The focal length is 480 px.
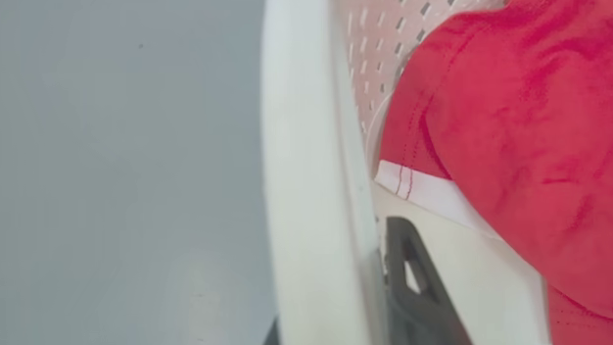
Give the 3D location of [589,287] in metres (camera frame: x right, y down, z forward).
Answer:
(0.106, 0.043, 0.166)

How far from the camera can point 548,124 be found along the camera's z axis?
0.18 meters

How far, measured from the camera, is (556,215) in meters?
0.17

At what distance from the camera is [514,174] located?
0.18 meters

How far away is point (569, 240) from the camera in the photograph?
0.17 meters

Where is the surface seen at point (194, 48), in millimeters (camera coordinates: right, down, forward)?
(-76, -86, 354)

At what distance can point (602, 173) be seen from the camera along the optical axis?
0.566 ft

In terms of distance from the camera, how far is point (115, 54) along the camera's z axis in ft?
1.23

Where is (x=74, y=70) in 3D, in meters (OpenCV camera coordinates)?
(-0.168, -0.074, 0.382)

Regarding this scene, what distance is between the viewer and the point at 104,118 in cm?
35.9

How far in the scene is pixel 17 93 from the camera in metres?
0.41

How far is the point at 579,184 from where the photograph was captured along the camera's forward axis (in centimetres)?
17.3
